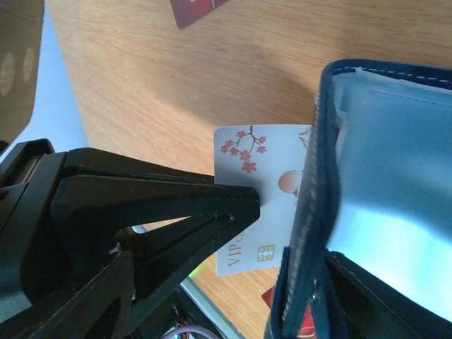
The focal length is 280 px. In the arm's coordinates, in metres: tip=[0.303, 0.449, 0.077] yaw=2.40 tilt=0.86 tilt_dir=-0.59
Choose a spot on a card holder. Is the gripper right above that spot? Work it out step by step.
Card holder: pixel (413, 90)
Spot straight below the gripper: (327, 192)
Error right in the image ≈ 0.021 m
Error up in the image ≈ 0.054 m
Image right, in the arm's axes = (cos(yaw), sin(yaw)) = (cos(2.40), sin(2.40)) = (-0.737, 0.675)
Image up, in the arm's axes = (-sin(yaw), cos(yaw)) = (-0.675, -0.737)
Move = error right · image right + error up · image up = 0.021 · (-0.737, 0.675) + 0.054 · (-0.675, -0.737) = (-0.052, -0.026) m
Target = tip + move = (0.303, 0.449) + (-0.052, -0.026) = (0.251, 0.423) m
Length of the move = √((-0.052)² + (-0.026)²) = 0.058 m
Lined up (within 0.02 m)? 0.058 ≥ 0.02, so no
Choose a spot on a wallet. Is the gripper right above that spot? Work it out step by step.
Wallet: pixel (378, 162)
Spot straight below the gripper: (327, 192)
Error right in the image ≈ 0.020 m
Error up in the image ≈ 0.030 m
Image right, in the arm's axes = (cos(yaw), sin(yaw)) = (cos(2.40), sin(2.40)) = (-0.737, 0.675)
Image up, in the arm's axes = (-sin(yaw), cos(yaw)) = (-0.675, -0.737)
Move = error right · image right + error up · image up = 0.020 · (-0.737, 0.675) + 0.030 · (-0.675, -0.737) = (-0.035, -0.009) m
Target = tip + move = (0.303, 0.449) + (-0.035, -0.009) = (0.268, 0.440) m
Length of the move = √((-0.035)² + (-0.009)²) = 0.036 m
Lined up (within 0.02 m)? 0.036 ≥ 0.02, so no
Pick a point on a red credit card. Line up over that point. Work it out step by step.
Red credit card: pixel (188, 10)
Spot straight below the gripper: (327, 192)
Error right in the image ≈ -0.097 m
Error up in the image ≈ 0.072 m
Image right, in the arm's axes = (cos(yaw), sin(yaw)) = (cos(2.40), sin(2.40)) = (-0.737, 0.675)
Image up, in the arm's axes = (-sin(yaw), cos(yaw)) = (-0.675, -0.737)
Move = error right · image right + error up · image up = -0.097 · (-0.737, 0.675) + 0.072 · (-0.675, -0.737) = (0.023, -0.119) m
Target = tip + move = (0.303, 0.449) + (0.023, -0.119) = (0.326, 0.330) m
Length of the move = √(0.023² + (-0.119)²) = 0.121 m
Lined up already (within 0.02 m)? 0.121 ≥ 0.02, so no
